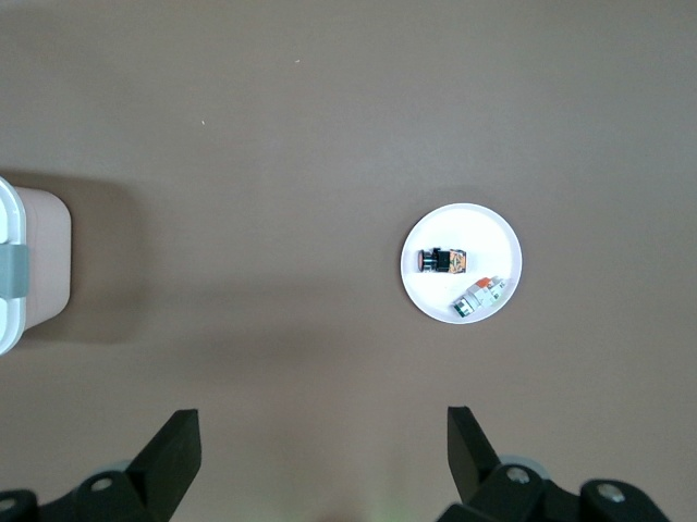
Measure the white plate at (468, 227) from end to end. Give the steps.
True span ≈ 18.3 cm
Edges: (461, 203), (461, 323)
Span in pixels = 323 - 203 = 120 px
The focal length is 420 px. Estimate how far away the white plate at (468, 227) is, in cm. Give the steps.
Depth = focal length × true span / span in pixels = 420 × 18.3 / 120 = 64.0 cm
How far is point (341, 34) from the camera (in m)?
0.61
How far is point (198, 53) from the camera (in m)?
0.61
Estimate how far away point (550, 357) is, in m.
0.67
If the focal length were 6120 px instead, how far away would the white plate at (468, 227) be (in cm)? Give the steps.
Depth = focal length × true span / span in pixels = 6120 × 18.3 / 120 = 933.3 cm
